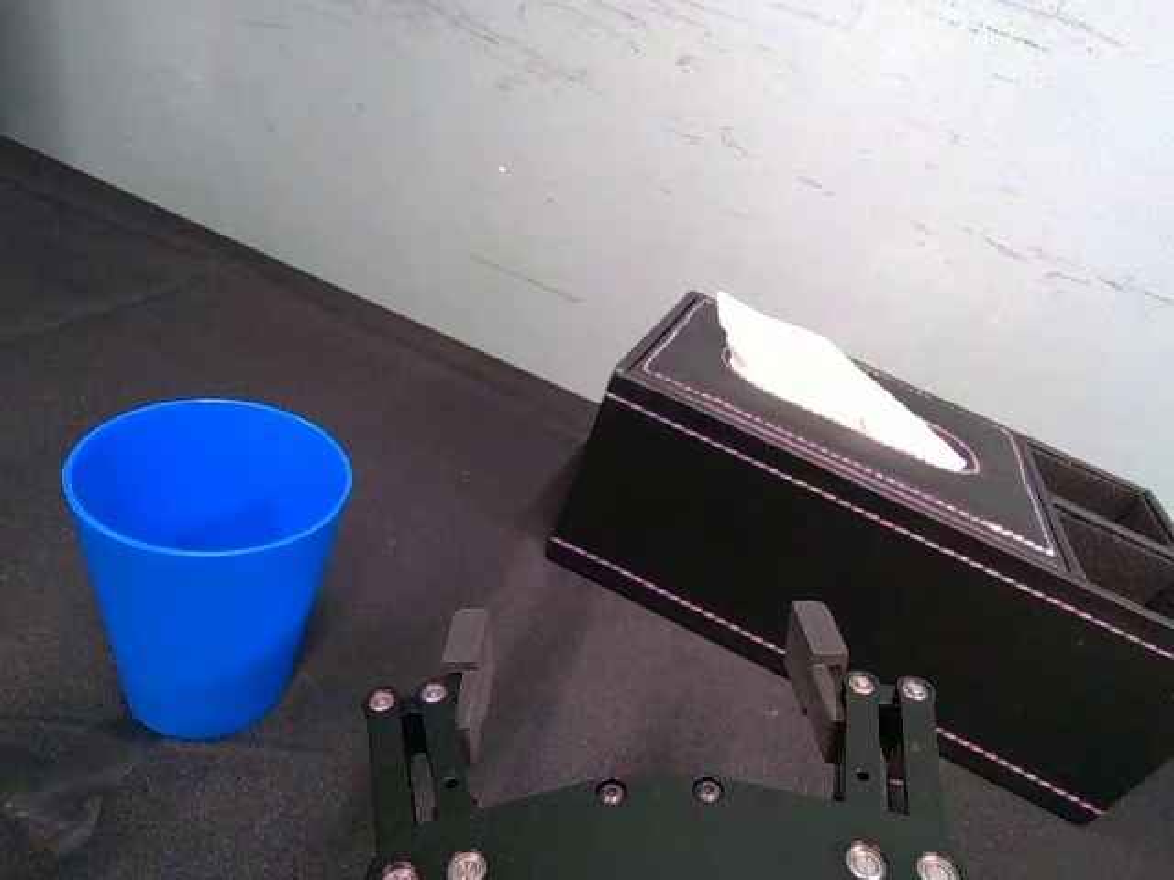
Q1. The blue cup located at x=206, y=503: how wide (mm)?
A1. 57mm.

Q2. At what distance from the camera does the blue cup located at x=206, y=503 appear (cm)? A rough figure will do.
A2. 21cm.

